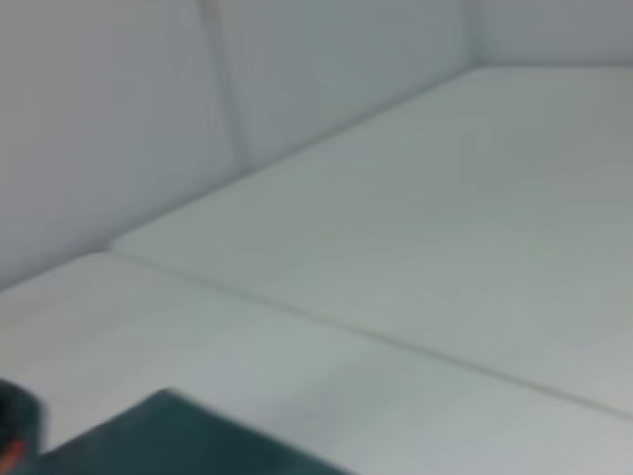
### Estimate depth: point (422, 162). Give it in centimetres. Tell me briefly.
Maybe 101.8 centimeters.

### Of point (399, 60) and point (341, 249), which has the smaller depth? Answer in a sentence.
Pretty sure it's point (341, 249).

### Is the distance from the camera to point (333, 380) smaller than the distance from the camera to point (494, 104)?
yes

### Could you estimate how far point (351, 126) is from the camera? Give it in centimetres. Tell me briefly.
Depth: 116.8 centimeters.

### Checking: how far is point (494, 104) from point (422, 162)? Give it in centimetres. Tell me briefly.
Roughly 17.7 centimeters.

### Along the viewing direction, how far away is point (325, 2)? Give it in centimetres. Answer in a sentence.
It's roughly 110.1 centimeters from the lens.

